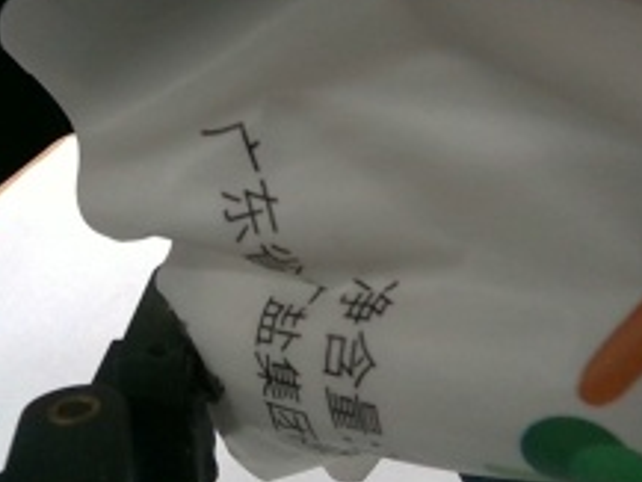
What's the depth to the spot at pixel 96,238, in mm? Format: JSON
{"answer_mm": 404}
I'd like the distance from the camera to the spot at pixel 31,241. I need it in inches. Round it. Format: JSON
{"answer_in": 17}
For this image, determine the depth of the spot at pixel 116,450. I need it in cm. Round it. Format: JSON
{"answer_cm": 6}
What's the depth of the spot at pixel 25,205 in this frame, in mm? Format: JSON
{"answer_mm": 471}
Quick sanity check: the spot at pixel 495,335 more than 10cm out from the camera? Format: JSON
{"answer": false}
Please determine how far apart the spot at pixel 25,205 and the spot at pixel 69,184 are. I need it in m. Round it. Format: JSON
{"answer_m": 0.04}
